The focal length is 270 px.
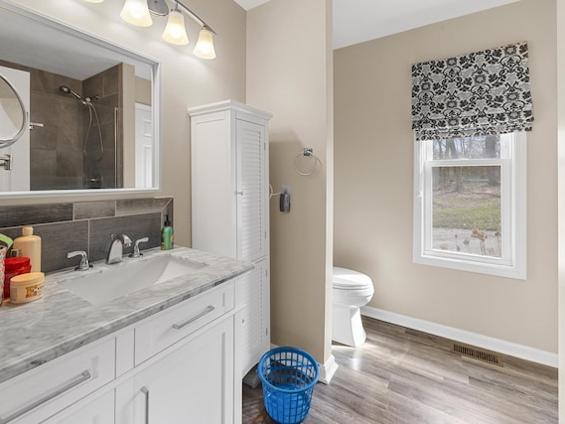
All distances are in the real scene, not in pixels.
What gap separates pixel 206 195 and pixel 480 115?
2.16m

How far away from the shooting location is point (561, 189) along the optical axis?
3.23 ft

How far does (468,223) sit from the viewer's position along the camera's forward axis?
2.37m

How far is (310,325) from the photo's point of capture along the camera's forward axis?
1.90 meters

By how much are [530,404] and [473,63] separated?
238 cm

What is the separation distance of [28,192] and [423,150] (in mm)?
2687

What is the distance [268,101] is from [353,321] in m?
1.85

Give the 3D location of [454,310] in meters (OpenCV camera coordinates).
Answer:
(1.46, 0.83, 2.34)

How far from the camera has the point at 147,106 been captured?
1.44 m

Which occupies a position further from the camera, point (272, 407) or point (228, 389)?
point (272, 407)

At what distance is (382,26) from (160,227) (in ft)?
8.23

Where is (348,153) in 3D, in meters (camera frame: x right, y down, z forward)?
(0.67, -0.60, 2.80)

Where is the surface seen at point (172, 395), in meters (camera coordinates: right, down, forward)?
(-0.36, 0.60, 0.89)

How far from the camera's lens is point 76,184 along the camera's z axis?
119 centimetres

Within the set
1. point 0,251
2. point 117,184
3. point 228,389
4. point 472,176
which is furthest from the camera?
point 472,176

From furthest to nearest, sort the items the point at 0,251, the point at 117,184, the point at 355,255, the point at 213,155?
1. the point at 355,255
2. the point at 213,155
3. the point at 117,184
4. the point at 0,251

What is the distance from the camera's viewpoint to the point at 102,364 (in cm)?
69

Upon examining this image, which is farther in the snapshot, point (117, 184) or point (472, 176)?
point (472, 176)

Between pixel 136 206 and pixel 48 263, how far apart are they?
44cm

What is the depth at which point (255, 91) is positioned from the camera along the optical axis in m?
2.10

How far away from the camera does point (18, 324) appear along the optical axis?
675mm

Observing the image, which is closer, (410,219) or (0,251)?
(0,251)

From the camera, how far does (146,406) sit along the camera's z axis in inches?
31.6
